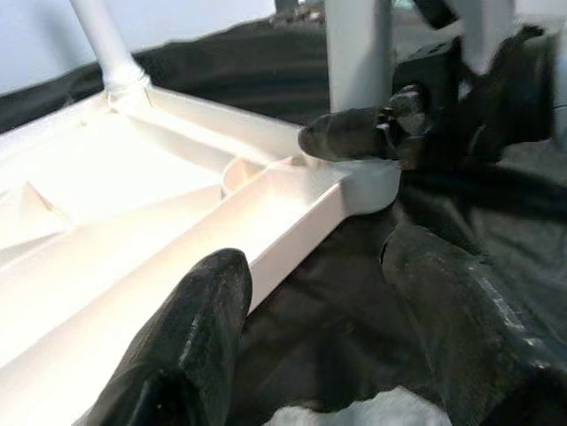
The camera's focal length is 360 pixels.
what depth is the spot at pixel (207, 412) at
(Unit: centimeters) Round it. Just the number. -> 6
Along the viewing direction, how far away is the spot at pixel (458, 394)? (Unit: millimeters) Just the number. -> 67
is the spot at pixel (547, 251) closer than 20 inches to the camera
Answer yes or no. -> Yes.
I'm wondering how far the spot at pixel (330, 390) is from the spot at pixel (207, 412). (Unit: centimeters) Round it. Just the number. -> 10
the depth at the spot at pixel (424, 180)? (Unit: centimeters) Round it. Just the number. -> 24
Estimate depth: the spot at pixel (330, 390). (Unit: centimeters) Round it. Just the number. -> 15
